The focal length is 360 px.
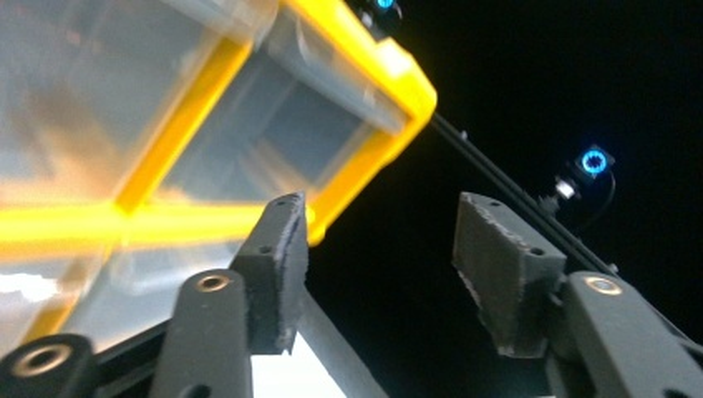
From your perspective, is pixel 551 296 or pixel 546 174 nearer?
pixel 551 296

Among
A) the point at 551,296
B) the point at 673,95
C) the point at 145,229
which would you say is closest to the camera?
the point at 551,296

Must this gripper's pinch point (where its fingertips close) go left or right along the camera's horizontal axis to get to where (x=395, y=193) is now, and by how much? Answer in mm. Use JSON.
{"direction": "right", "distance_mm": 124}

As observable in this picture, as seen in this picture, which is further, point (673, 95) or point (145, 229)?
point (673, 95)

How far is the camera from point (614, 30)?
100.1cm

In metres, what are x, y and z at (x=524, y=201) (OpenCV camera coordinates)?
(0.451, 0.006, 0.935)

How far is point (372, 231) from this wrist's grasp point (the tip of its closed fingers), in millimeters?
1031

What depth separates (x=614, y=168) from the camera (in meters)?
1.000

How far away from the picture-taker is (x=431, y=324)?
1089mm

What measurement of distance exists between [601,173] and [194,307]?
3.908 ft

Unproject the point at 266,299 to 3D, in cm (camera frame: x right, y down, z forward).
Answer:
(-1.7, 2.0, 7.4)

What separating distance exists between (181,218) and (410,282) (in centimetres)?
103.2

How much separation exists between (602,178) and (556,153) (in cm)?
13.9

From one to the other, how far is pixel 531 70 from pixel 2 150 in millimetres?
1301

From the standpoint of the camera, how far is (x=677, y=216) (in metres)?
0.938

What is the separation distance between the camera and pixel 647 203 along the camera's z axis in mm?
962

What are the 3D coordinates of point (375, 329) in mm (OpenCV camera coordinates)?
(76, 416, 1151)

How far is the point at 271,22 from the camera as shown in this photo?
0.092m

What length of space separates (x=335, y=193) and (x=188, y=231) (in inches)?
3.78

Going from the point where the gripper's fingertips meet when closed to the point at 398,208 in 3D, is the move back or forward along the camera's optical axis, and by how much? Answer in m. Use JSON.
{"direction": "forward", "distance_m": 0.989}

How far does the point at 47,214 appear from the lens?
0.100 metres

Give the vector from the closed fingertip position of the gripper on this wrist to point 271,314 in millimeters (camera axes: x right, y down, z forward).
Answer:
(-26, 16, -40)

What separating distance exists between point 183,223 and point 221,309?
9.0cm

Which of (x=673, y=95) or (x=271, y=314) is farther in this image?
(x=673, y=95)

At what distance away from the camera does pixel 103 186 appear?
112 mm

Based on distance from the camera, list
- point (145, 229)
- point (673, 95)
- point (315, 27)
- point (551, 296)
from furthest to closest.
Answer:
point (673, 95)
point (145, 229)
point (315, 27)
point (551, 296)

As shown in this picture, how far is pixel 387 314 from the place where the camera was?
3.730 ft
